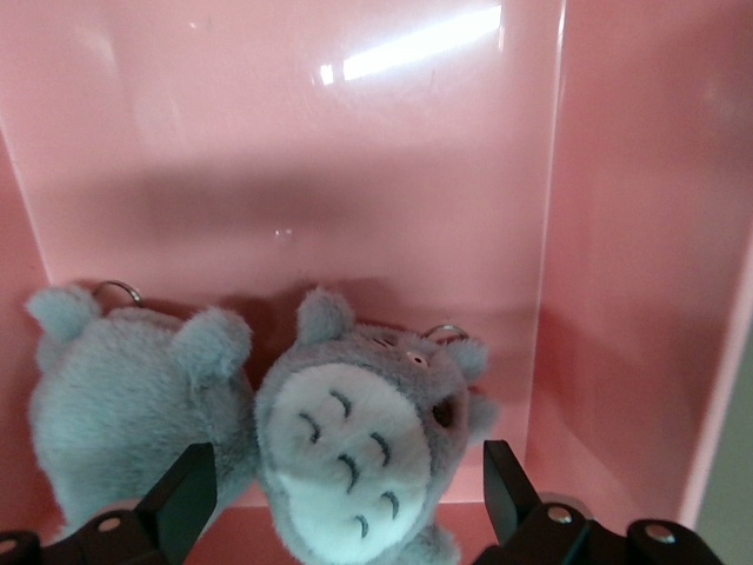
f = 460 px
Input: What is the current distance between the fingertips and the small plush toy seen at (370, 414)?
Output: approximately 2.1 cm
